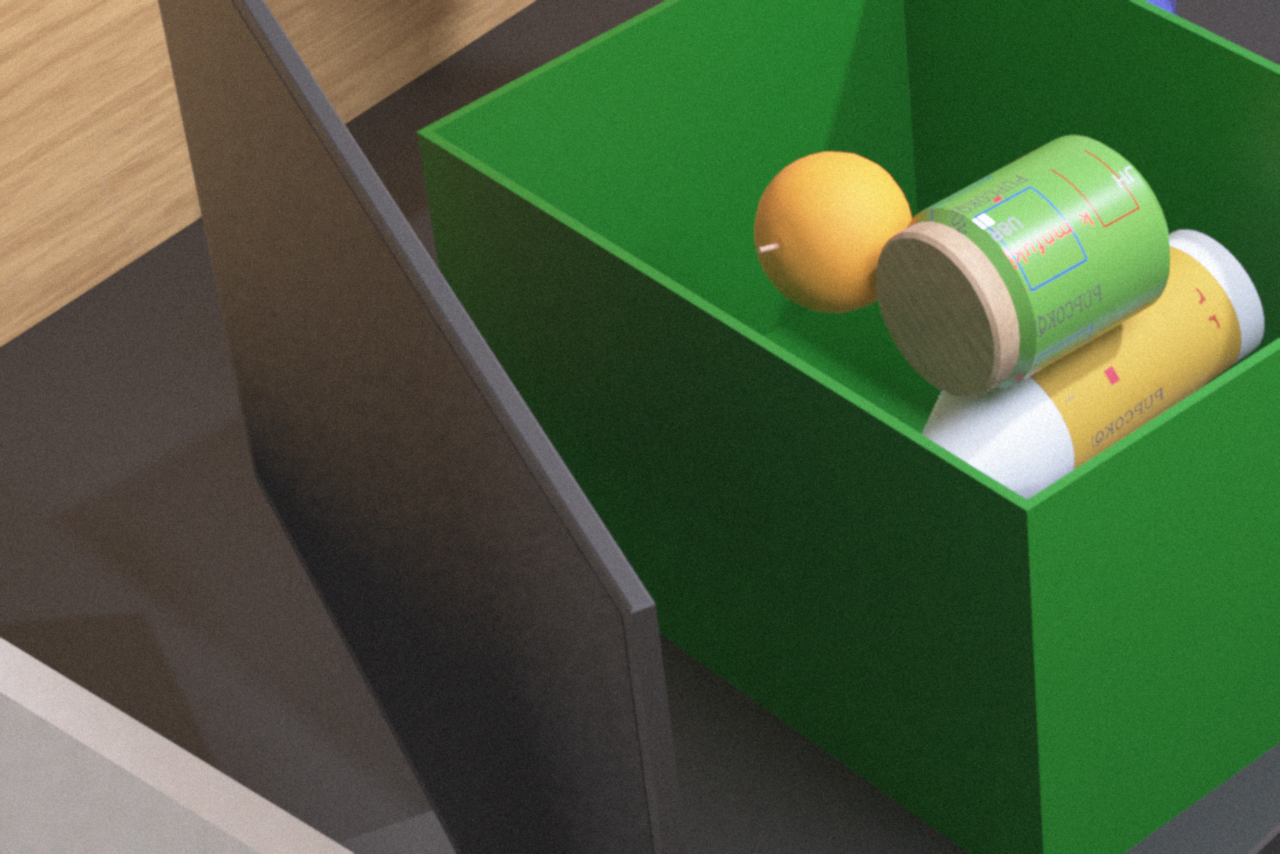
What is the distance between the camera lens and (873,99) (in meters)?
1.98

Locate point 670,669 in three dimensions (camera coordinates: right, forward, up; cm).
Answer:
(1.4, 180.7, -11.3)

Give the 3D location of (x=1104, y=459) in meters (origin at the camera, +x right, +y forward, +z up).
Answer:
(0.185, 1.548, -0.013)

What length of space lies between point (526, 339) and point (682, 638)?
15.8 cm

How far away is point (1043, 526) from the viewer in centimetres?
153.9

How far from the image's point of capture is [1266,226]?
1.81 metres

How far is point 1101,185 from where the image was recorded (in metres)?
1.70

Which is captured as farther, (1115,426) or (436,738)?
(1115,426)

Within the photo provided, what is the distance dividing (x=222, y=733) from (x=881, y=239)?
384 millimetres

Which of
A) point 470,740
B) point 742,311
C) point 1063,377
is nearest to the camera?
point 470,740

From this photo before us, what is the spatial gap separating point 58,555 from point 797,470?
0.44 metres

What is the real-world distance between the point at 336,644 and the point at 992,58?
17.10 inches

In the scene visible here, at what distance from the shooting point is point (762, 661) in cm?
176.0

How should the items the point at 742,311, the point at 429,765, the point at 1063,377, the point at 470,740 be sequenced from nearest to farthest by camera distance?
the point at 470,740 < the point at 429,765 < the point at 1063,377 < the point at 742,311

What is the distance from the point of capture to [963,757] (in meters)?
1.66

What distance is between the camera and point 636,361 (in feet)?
5.65

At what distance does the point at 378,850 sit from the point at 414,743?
11.3cm

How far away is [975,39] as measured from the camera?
6.315 ft

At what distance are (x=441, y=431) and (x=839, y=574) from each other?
0.35m

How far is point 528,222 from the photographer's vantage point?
1.74m

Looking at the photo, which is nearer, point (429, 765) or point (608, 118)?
point (429, 765)

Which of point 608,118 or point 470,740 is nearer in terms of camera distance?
point 470,740

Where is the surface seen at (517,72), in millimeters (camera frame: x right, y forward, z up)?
(-70, 2228, 203)
